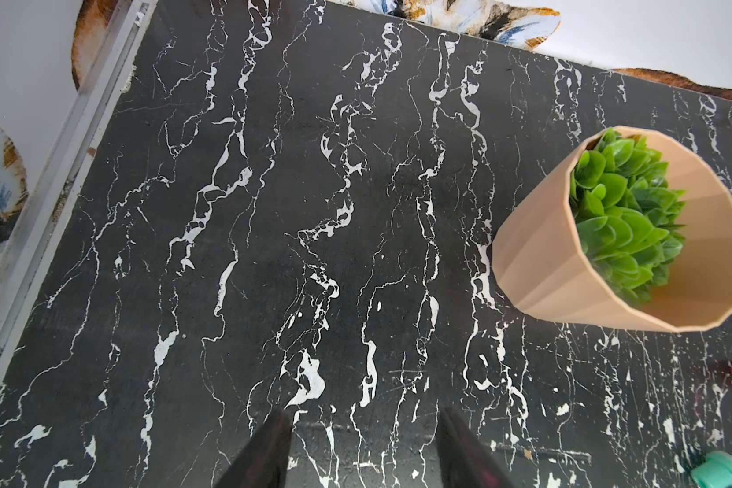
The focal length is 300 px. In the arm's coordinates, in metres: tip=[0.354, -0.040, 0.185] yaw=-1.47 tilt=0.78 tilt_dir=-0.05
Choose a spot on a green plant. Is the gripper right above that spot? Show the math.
Green plant: pixel (621, 229)
Going straight down, the gripper lands at: (337, 381)
Offset right in the picture ≈ 0.168 m
Offset up in the picture ≈ 0.091 m
Picture right, in the arm's axes = (cos(yaw), sin(yaw)) = (cos(-1.47), sin(-1.47)) = (0.101, -0.995)
Picture up, in the arm's axes = (-sin(yaw), cos(yaw)) = (0.995, 0.101)
Move = offset right * picture right + offset up * picture up = 0.168 * (0.101, -0.995) + 0.091 * (0.995, 0.101) = (0.108, -0.158) m
New position = tip + move = (0.354, -0.040) + (0.108, -0.158) = (0.462, -0.198) m
Distance to move = sqrt(0.108^2 + (-0.158)^2) = 0.191 m
Lined up (within 0.02 m)? 0.191 >= 0.02, so no
